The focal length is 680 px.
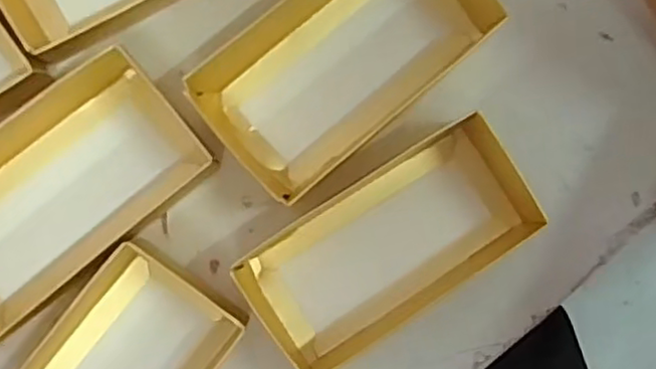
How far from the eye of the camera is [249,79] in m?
0.29

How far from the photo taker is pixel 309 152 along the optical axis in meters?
0.29

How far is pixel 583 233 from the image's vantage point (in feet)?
0.96

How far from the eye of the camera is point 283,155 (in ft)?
0.95

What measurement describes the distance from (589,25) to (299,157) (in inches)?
5.55

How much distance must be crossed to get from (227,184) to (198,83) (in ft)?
0.14

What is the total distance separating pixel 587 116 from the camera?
0.30m

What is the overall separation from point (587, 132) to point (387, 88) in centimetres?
9.3

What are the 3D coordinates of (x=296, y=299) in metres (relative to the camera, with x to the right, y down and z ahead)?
(-0.012, 0.049, 0.287)

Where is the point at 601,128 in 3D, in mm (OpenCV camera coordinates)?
(124, -25, 297)

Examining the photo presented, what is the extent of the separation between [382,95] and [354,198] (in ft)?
0.15

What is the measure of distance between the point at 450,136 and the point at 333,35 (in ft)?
0.21

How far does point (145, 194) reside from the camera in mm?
289

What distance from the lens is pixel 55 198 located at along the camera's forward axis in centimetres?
28.6

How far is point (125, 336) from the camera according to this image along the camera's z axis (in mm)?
283

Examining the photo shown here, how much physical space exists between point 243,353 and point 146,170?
0.283 ft

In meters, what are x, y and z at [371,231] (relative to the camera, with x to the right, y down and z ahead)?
(0.020, 0.021, 0.291)

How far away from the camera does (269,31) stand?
0.28 metres
